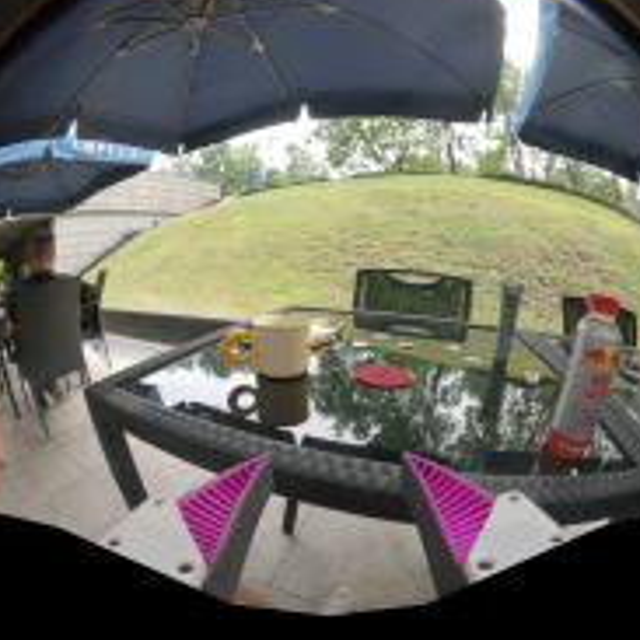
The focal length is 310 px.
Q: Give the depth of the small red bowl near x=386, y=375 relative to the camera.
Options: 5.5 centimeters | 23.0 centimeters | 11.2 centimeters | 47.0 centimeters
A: 47.0 centimeters
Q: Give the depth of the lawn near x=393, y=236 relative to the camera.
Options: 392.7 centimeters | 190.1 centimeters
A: 392.7 centimeters
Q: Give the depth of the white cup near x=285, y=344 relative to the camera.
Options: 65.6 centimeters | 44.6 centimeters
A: 44.6 centimeters
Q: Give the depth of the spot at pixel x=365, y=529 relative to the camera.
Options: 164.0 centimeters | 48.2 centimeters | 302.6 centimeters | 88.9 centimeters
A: 88.9 centimeters
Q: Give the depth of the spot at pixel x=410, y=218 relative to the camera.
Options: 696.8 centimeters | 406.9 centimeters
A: 406.9 centimeters
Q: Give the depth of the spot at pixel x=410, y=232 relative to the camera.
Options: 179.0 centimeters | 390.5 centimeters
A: 390.5 centimeters
